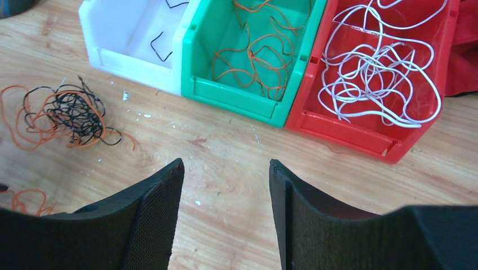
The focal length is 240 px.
tool tip to the white bin at pixel (123, 23) along axis: 22.3 cm
L/R of the red garment at pixel (462, 76) w.r.t. gripper: right
jaw tips to the red garment at pixel (462, 76) forward along the gripper's pointing direction: 14.3 cm
